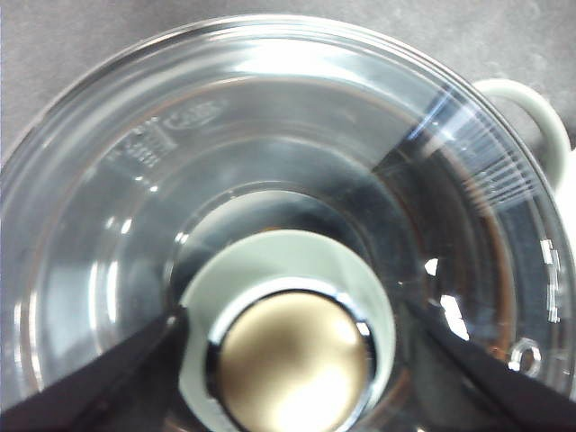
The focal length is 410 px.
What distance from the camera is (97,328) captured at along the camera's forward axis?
0.672 feet

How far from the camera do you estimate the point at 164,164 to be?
0.699ft

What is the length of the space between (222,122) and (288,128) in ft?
0.13

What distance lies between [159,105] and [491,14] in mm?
288

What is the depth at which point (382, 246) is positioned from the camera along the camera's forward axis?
0.857 ft

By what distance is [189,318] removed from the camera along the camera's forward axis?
12.3 centimetres

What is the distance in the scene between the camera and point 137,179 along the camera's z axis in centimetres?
20.3

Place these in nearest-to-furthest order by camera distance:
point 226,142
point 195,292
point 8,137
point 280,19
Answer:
point 195,292
point 280,19
point 226,142
point 8,137

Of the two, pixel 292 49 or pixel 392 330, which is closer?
pixel 392 330

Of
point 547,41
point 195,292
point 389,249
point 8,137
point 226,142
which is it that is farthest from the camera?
point 547,41

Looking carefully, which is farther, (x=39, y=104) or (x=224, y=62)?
(x=39, y=104)

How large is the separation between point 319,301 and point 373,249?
0.17 meters

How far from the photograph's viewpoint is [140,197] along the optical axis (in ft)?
0.70

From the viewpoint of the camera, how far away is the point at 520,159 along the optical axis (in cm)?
17.1

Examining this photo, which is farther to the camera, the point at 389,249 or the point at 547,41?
the point at 547,41

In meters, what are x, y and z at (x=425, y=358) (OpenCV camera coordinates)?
(0.032, 0.036, 0.104)

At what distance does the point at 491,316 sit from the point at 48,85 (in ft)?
1.04

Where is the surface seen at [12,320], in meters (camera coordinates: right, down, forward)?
(-0.113, 0.042, 0.162)

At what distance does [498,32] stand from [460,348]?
1.035 ft

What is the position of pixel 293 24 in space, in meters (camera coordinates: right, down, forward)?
(-0.002, -0.074, 0.160)

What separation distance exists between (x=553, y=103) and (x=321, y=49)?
254 millimetres

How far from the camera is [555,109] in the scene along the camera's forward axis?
12.92 inches

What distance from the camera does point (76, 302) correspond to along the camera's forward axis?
19.2 centimetres
